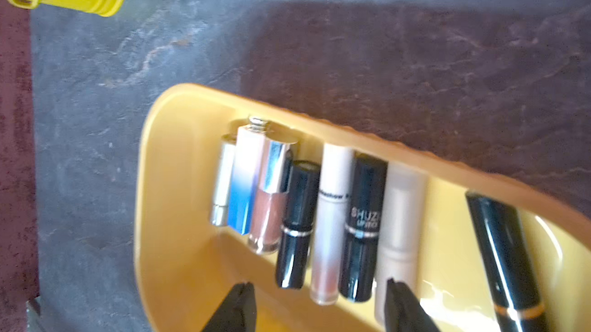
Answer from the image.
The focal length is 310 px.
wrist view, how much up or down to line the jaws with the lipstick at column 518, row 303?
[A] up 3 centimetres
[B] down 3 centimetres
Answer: B
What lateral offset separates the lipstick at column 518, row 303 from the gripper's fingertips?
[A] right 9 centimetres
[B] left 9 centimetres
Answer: A
